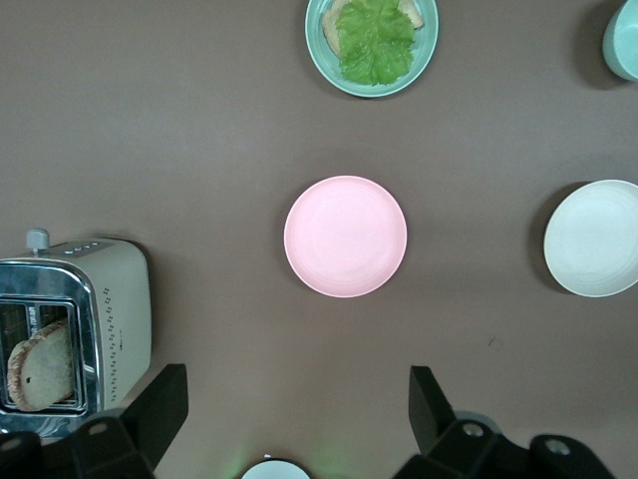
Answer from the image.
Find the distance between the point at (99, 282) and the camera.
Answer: 50.4 cm.
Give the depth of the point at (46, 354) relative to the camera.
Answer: 47.3 cm.
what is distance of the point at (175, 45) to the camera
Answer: 59.4 cm.
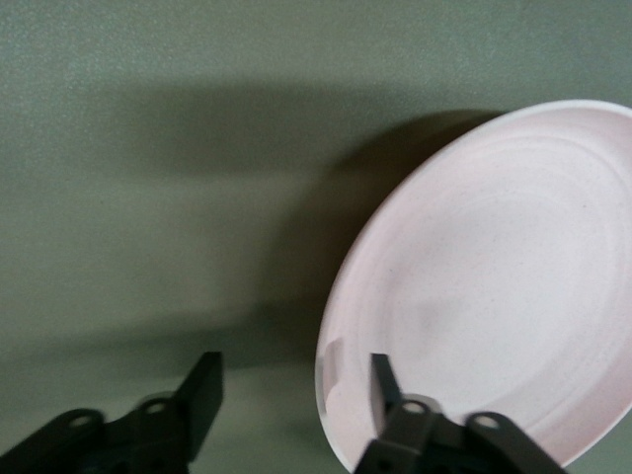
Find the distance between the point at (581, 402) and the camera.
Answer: 21.6 cm.
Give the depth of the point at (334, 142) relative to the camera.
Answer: 15.0 cm.
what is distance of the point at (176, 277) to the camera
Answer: 15.1 cm.
